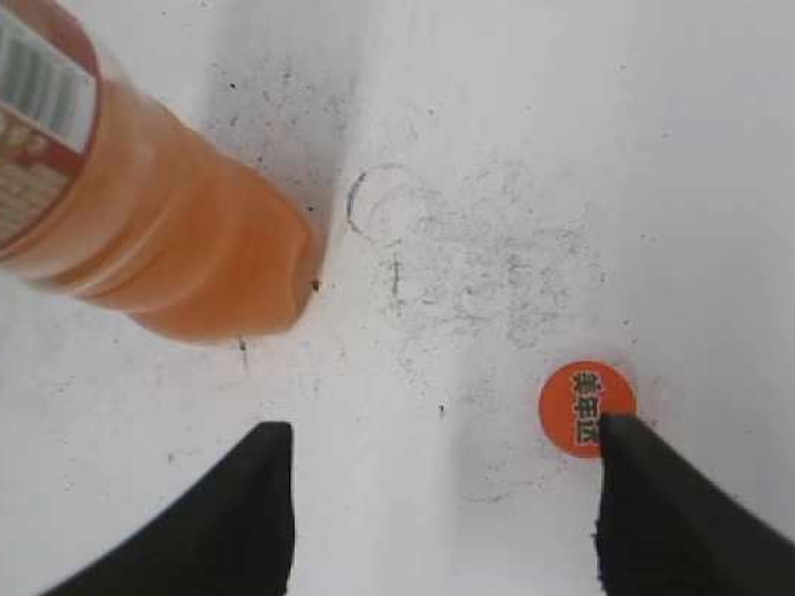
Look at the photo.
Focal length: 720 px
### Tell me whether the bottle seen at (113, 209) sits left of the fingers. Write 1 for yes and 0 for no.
1

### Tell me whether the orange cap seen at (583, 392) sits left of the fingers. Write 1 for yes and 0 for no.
0

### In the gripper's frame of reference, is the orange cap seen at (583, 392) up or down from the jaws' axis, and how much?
down 3.4 cm

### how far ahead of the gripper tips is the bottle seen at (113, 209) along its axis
roughly 5.2 cm

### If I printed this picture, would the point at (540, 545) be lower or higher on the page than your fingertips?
lower

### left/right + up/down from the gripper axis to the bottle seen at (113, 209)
left 6.9 cm, up 3.2 cm

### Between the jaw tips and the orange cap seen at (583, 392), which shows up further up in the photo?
the orange cap seen at (583, 392)

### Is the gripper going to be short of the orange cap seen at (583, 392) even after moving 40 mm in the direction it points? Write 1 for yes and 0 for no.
1

